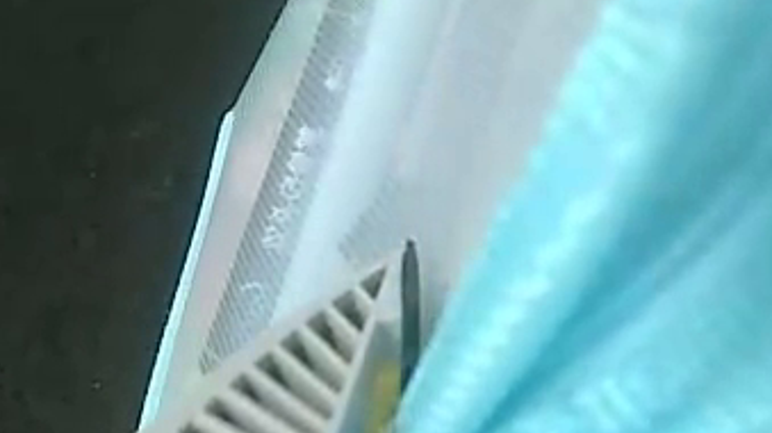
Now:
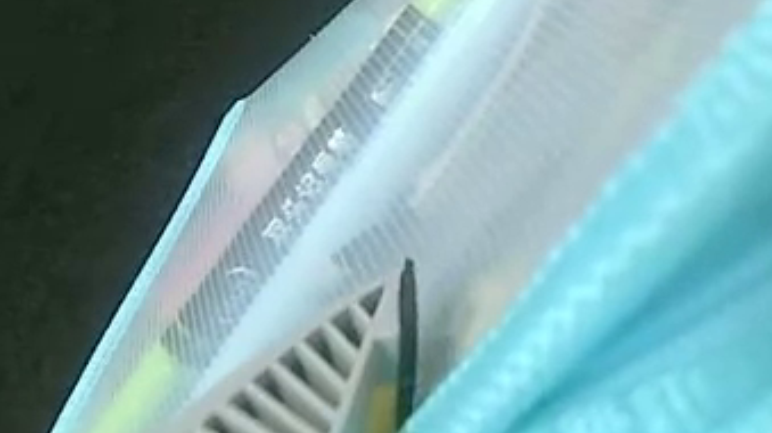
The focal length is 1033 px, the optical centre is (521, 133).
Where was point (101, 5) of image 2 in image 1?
[71, 20]
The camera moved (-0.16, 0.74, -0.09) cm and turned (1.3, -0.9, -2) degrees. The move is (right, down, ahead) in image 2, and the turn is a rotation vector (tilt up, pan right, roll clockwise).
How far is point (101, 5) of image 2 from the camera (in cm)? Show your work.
Same point in image 1: (71, 20)
Lens distortion: small
With the camera's turn undone = (71, 20) rotated by (-1.3, 0.9, 2) degrees = (95, 29)
Parallax in y = 29 − 5 = 24 px
Pixels from centre = 29 − 133 = -104 px
Depth = (focal length × move down − pixels from centre × move ahead) / parallax = (1033 × 0.74 − (-104) × (-0.09)) / 24 = (764.42 − 9.36) / 24 = 755.06 / 24 = 31.5 cm
